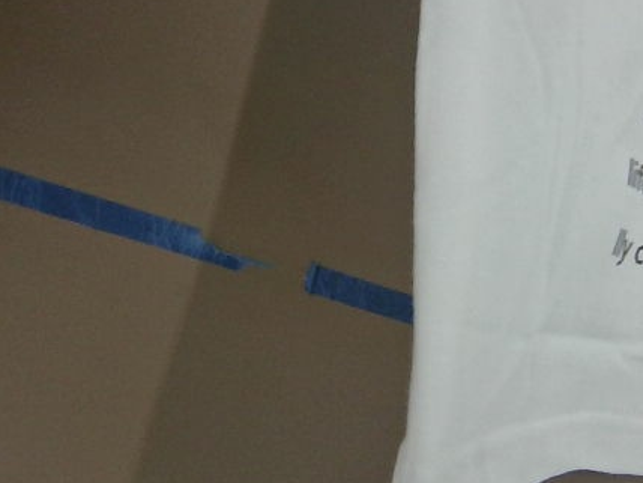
Let me know the depth of point (x=319, y=24). (in cm) Format: JSON
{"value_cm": 22.1}
Range to point (x=173, y=29)? (in cm) Format: JSON
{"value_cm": 21.7}
Find the distance between point (x=343, y=3) and point (x=173, y=29). (in cm) Format: JSON
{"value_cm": 5.4}
Let me know the depth of point (x=386, y=295). (in cm) Format: JSON
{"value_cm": 24.1}
